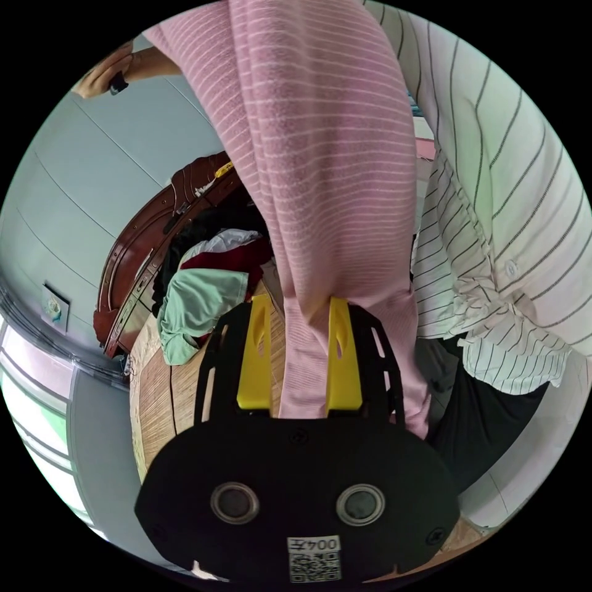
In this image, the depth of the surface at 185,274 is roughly 65.7 cm.
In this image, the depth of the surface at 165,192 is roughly 92.6 cm.
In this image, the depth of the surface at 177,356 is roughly 70.5 cm.
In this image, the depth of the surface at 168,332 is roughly 67.8 cm.
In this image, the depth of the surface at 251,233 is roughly 82.0 cm.
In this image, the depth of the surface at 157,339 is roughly 107.9 cm.
